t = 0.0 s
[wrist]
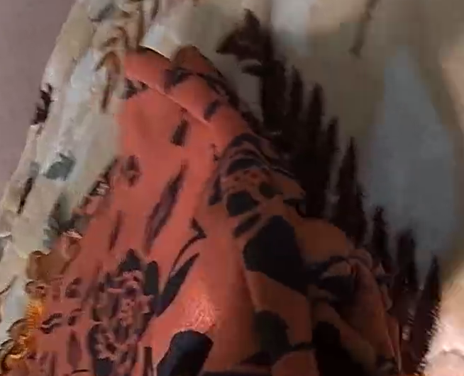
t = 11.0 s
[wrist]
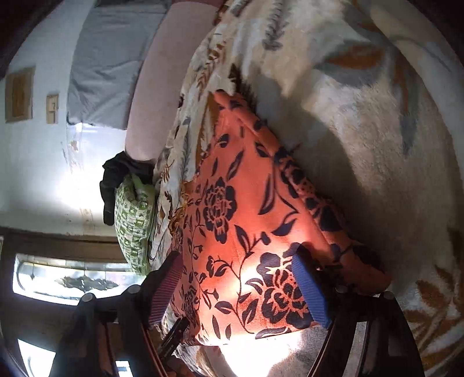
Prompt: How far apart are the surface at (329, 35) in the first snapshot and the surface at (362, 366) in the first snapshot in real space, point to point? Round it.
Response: Around 0.14 m, point to point.

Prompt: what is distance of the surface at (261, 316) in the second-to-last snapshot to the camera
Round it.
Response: 0.09 m, roughly.

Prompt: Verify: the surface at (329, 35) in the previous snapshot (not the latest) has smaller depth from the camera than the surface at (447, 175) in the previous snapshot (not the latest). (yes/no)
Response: no

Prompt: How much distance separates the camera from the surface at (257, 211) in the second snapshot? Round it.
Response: Its depth is about 0.14 m.

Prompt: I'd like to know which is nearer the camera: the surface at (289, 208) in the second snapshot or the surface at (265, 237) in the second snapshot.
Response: The surface at (289, 208) in the second snapshot, I think.

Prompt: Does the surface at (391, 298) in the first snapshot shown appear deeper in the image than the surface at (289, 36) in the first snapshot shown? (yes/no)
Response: no

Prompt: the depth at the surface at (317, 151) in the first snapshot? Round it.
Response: Approximately 0.17 m.

